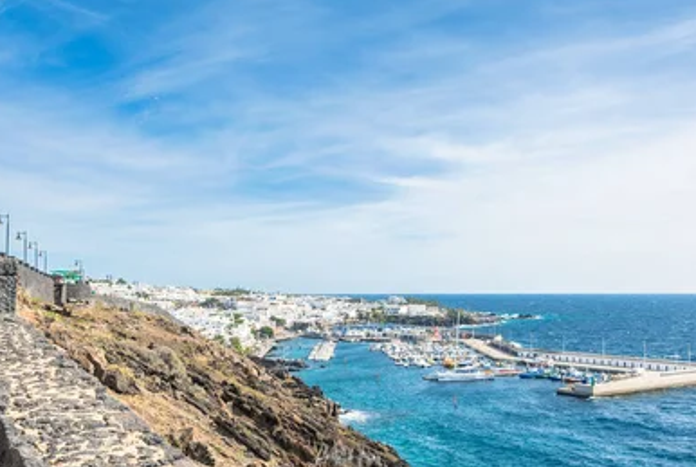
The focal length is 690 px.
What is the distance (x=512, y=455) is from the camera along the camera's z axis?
1418 inches

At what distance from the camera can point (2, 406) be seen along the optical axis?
6051 millimetres

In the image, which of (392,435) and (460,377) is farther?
(460,377)

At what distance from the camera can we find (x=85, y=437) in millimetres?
5550

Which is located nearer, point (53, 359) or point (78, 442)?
point (78, 442)

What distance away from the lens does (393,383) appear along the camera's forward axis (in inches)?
2501

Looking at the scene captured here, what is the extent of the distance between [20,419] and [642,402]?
53594mm

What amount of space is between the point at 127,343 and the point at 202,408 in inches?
150

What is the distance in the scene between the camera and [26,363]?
25.8ft

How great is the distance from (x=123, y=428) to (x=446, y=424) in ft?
134

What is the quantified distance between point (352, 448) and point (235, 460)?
40.9 ft

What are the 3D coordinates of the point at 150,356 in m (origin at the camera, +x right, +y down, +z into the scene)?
(-5.52, 3.49, 20.05)

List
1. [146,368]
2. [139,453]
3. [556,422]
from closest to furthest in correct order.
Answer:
[139,453]
[146,368]
[556,422]

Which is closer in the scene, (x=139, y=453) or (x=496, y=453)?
(x=139, y=453)

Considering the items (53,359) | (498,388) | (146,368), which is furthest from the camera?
(498,388)

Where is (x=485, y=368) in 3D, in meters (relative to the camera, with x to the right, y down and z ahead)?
(14.18, 13.92, 69.53)

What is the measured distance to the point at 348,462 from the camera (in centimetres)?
2386

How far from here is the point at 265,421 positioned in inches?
879

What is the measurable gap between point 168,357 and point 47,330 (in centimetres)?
679

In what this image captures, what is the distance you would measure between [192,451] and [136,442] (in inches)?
253

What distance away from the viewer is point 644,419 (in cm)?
4493

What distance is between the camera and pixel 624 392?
55395 millimetres

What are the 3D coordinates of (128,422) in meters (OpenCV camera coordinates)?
(-1.86, 1.63, 6.06)
